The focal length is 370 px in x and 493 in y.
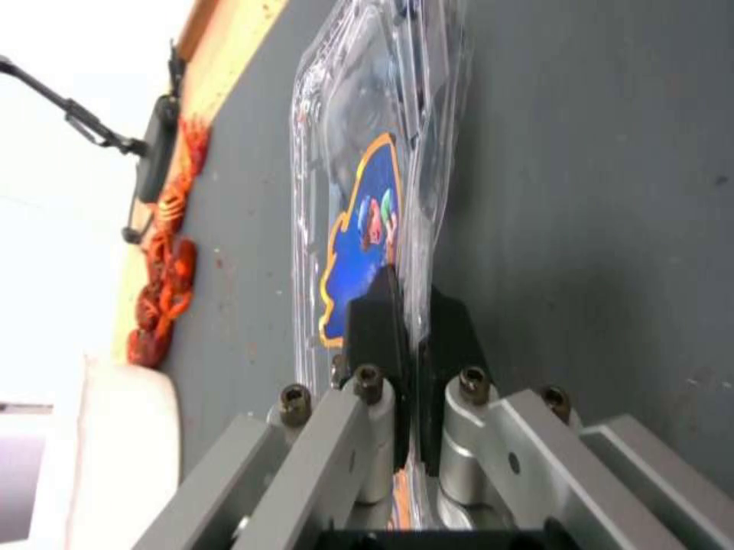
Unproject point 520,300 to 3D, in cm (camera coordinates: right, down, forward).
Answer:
(5.6, 0.6, 13.4)

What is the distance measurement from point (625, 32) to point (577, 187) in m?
0.04

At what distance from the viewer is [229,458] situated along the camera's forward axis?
0.234 ft

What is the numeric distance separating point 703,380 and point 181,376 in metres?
0.42

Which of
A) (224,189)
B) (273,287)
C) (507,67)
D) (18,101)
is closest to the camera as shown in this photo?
(507,67)

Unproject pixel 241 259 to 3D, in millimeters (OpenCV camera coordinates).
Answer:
(-110, -13, 324)

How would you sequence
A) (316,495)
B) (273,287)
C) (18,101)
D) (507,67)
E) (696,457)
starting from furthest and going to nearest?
(18,101) > (273,287) > (507,67) > (696,457) > (316,495)

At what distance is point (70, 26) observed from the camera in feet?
2.06

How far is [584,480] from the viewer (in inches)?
2.48

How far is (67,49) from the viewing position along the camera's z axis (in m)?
0.66

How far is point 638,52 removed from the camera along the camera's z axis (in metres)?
0.12

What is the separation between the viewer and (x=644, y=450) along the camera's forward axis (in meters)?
0.07

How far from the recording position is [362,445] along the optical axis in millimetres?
82

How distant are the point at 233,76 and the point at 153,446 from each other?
11.93 inches

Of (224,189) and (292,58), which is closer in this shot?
(292,58)

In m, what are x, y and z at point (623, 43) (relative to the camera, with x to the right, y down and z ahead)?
(0.085, -0.059, 0.121)

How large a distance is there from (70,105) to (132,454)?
512mm

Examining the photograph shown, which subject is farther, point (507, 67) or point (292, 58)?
point (292, 58)

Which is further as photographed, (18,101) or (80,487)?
(18,101)

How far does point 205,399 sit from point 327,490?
1.007ft

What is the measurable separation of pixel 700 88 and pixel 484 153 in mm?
69

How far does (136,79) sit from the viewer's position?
72.3 cm

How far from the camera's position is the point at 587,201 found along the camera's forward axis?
0.12 metres
